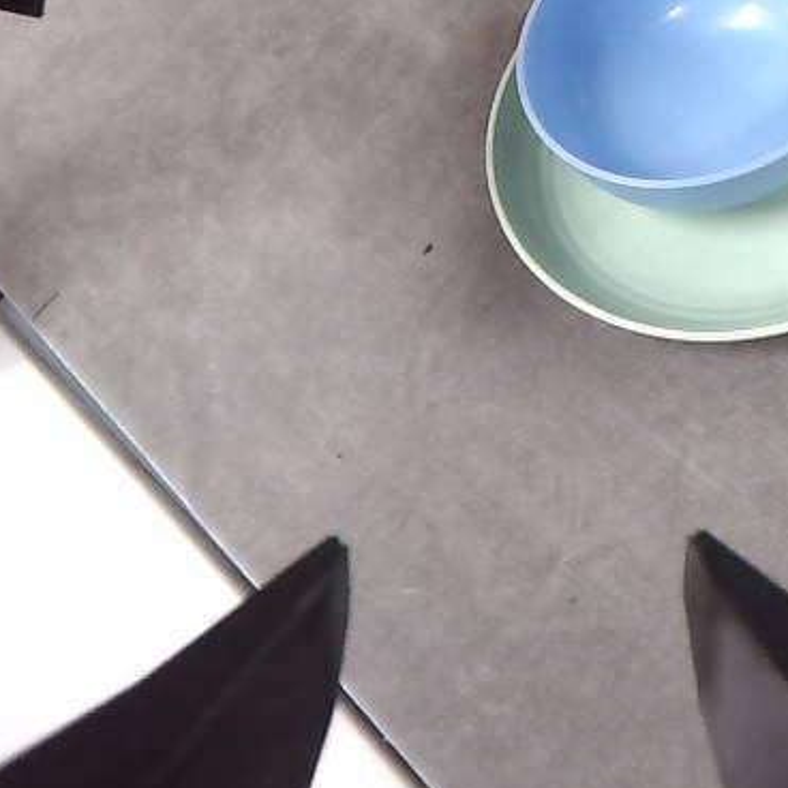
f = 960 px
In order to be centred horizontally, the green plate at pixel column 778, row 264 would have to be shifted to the left.
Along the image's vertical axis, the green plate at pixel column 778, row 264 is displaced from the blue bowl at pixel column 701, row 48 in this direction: down.
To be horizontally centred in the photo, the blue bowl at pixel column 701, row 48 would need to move left.
